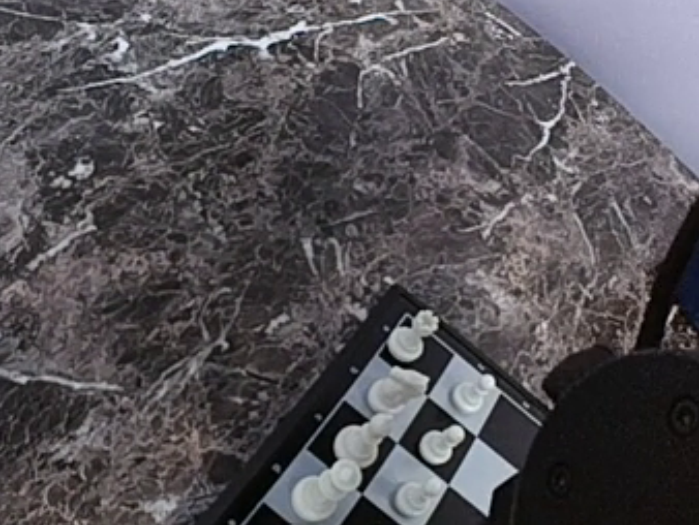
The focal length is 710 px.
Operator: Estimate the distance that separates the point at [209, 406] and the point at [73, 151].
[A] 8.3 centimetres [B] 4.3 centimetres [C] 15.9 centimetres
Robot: C
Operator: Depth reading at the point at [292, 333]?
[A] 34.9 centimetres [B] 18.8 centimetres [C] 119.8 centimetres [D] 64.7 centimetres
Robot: A
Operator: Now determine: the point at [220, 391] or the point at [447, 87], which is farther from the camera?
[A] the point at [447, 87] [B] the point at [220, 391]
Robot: A
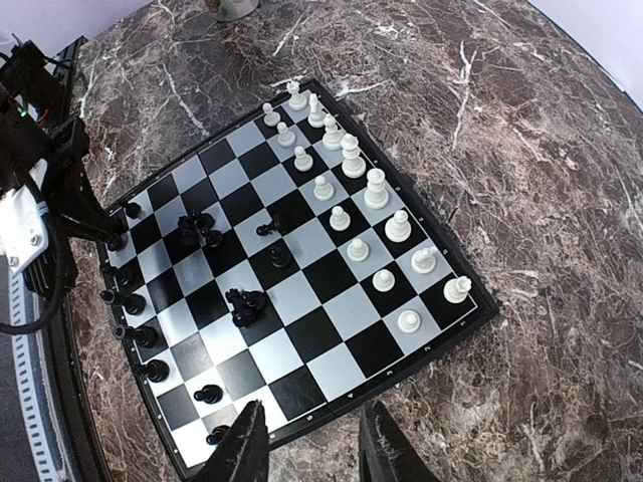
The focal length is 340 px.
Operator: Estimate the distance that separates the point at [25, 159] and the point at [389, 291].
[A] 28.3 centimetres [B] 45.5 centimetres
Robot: A
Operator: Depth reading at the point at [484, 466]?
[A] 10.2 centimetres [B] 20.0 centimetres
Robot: B
